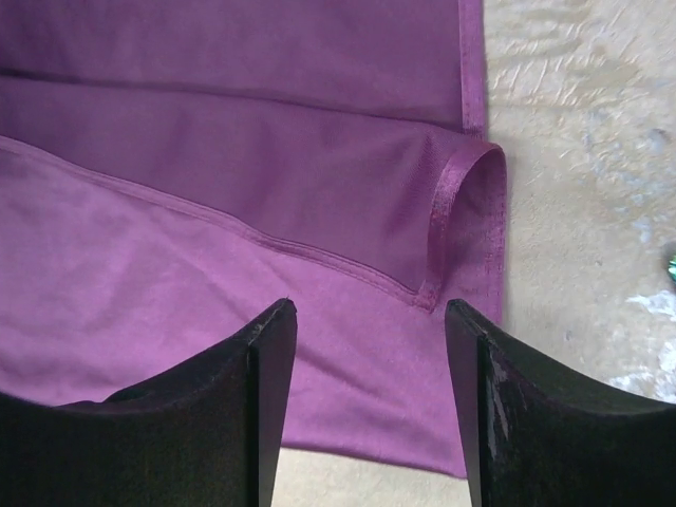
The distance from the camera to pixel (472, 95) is 6.8 inches.
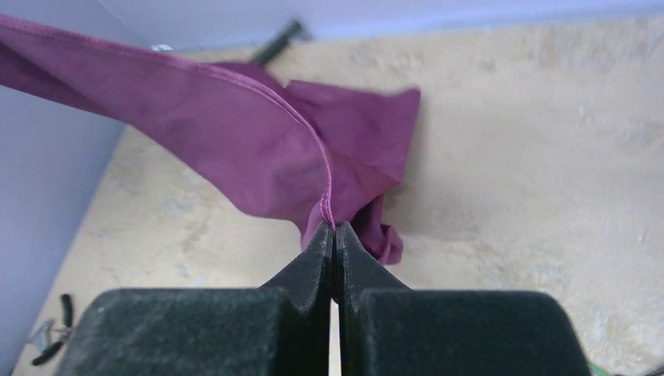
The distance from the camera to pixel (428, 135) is 18.8 inches.
